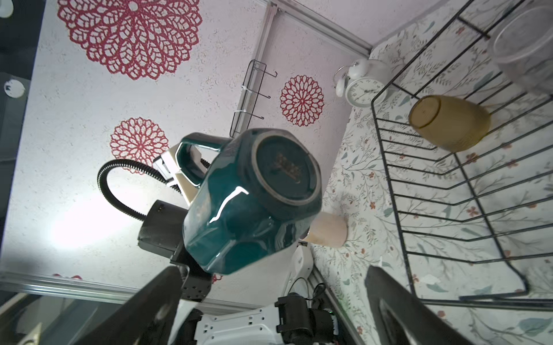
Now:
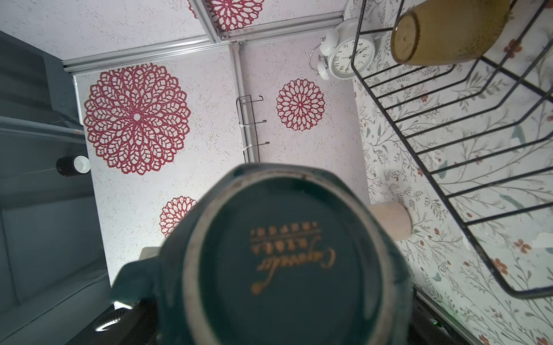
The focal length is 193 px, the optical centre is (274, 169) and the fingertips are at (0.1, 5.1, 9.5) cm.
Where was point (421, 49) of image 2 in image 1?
[430, 126]
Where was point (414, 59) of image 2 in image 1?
[422, 130]
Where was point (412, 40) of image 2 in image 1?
[429, 117]
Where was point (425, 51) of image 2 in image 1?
[432, 130]
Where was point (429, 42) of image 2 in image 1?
[438, 125]
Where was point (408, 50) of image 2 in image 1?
[422, 121]
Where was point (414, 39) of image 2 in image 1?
[431, 117]
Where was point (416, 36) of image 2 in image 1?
[433, 116]
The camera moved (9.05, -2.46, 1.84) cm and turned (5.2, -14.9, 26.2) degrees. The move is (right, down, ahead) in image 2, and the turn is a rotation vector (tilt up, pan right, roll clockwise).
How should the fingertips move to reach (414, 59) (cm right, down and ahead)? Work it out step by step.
Match in image 1: (422, 130)
Lens distortion: small
Without the rotation = (422, 130) rotated by (-5.2, 14.9, -26.2) degrees = (474, 52)
Shift in x = 474 - 414 = 60 px
Pixels from centre = 474 - 274 = 200 px
Depth = (focal length · move right - pixels from centre · move ahead) / shift = (193 · 9.05 - 200 · 1.84) / 60 = (1746.65 - 368) / 60 = 1378.65 / 60 = 23.0 cm
Right of the camera ≈ 16.8 cm
Down from the camera ≈ -12.1 cm
Offset = (right, down, depth) - fingertips = (16.8, -12.1, 23.0) - (0.1, 5.1, 9.5) = (16.7, -17.2, 13.5) cm
Would closing now pinch that exact spot? no
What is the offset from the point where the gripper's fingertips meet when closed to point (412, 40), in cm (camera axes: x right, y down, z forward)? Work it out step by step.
Match in image 1: (429, 117)
Lens distortion: small
Without the rotation = (429, 117) rotated by (-5.2, 14.9, -26.2) degrees = (474, 34)
Shift in x = 474 - 412 = 62 px
Pixels from centre = 474 - 274 = 200 px
Depth = (focal length · move right - pixels from centre · move ahead) / shift = (193 · 9.05 - 200 · 1.84) / 62 = (1746.65 - 368) / 62 = 1378.65 / 62 = 22.2 cm
Right of the camera ≈ 15.8 cm
Down from the camera ≈ -13.8 cm
Offset = (right, down, depth) - fingertips = (15.8, -13.8, 22.2) - (0.1, 5.1, 9.5) = (15.7, -18.9, 12.7) cm
Would closing now pinch that exact spot? no
